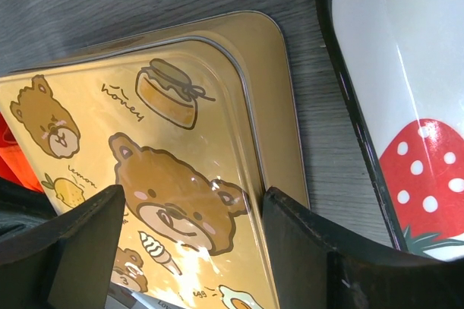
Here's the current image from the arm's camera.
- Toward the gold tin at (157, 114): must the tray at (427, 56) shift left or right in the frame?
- Left.
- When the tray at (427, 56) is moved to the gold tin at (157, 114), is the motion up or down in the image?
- Down.
